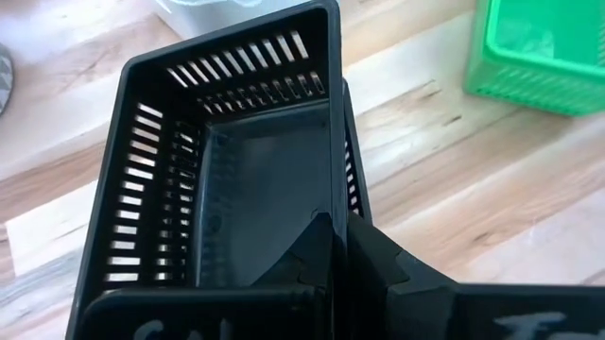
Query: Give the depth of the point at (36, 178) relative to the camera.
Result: Estimated at 0.241 meters.
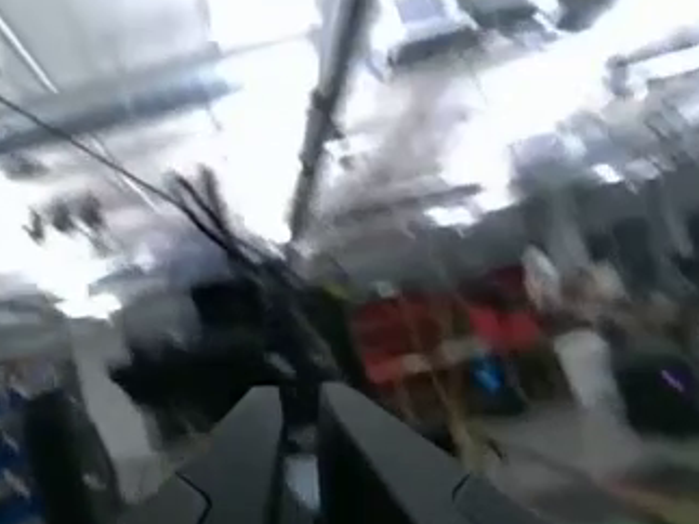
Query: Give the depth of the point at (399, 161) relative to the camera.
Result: Estimated at 4.922 meters.
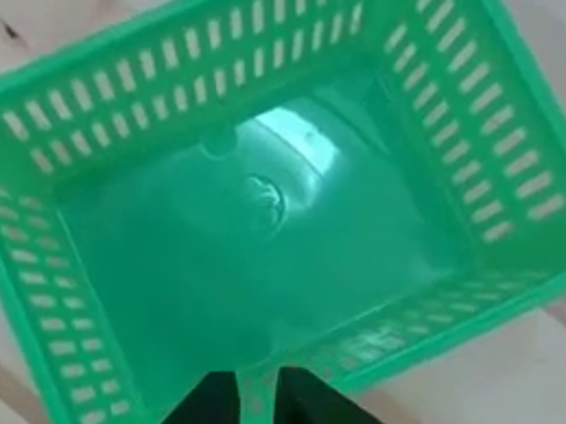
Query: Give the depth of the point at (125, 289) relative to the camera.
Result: Estimated at 0.229 meters.
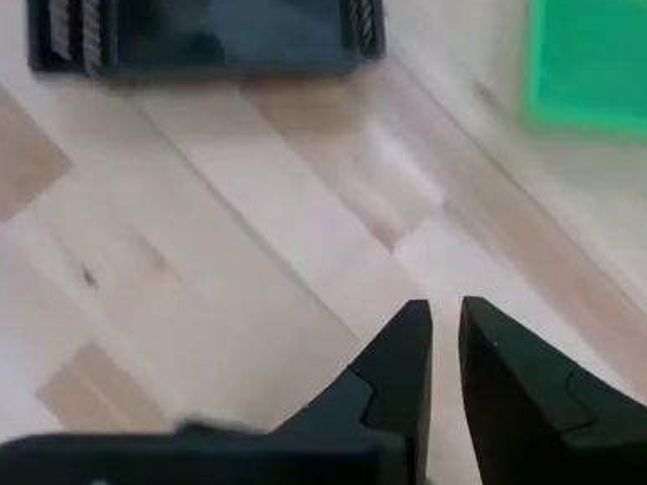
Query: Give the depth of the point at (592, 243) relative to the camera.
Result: Estimated at 0.291 meters.
